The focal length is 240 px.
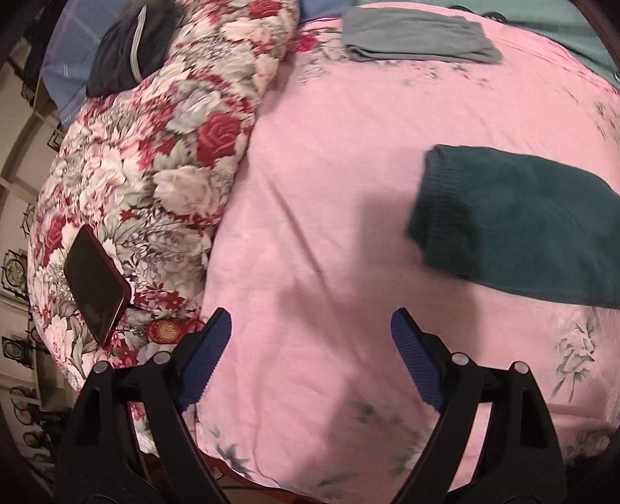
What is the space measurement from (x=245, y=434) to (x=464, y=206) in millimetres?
284

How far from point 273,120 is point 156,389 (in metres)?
0.317

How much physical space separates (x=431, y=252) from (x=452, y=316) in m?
0.056

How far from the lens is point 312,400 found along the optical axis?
6.45 inches

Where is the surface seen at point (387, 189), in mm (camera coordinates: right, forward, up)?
(72, 209, 55)

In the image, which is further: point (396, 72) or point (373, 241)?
point (396, 72)

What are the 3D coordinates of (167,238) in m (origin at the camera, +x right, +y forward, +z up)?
(-0.133, 0.195, 0.009)

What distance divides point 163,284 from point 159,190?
0.089 m

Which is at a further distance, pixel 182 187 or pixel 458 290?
pixel 182 187

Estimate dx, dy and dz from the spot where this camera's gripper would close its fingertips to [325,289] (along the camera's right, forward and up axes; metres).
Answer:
(0.013, 0.067, 0.000)

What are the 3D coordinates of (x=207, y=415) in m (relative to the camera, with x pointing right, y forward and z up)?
(-0.103, 0.180, -0.169)

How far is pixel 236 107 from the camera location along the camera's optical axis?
247 millimetres

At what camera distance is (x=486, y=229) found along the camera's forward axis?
16.4 cm

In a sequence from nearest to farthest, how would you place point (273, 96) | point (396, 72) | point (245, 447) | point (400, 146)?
1. point (245, 447)
2. point (400, 146)
3. point (396, 72)
4. point (273, 96)

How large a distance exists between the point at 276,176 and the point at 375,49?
25.0cm

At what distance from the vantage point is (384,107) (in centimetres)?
24.0

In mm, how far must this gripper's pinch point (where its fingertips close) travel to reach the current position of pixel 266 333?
86

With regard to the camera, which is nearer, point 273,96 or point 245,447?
point 245,447

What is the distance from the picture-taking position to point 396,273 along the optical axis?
0.184 metres

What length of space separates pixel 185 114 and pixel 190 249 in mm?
150

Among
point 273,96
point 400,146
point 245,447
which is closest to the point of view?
point 245,447

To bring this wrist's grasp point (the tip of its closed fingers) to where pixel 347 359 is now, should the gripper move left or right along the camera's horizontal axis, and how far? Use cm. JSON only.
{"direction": "right", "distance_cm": 3.0}

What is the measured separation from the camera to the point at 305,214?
22.7 cm

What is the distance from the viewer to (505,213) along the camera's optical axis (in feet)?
0.525

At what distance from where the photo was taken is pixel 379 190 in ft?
0.692

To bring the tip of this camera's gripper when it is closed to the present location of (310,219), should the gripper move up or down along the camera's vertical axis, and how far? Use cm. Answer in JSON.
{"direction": "up", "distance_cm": 6.1}

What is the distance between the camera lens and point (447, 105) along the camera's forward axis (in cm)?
21.4
